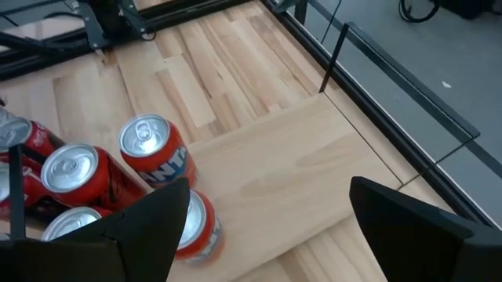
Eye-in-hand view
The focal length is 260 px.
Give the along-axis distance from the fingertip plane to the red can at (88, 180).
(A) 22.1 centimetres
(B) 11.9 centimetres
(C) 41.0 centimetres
B

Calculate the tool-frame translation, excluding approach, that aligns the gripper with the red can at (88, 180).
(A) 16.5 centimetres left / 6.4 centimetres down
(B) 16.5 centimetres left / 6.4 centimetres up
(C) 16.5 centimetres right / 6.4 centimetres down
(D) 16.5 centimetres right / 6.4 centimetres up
A

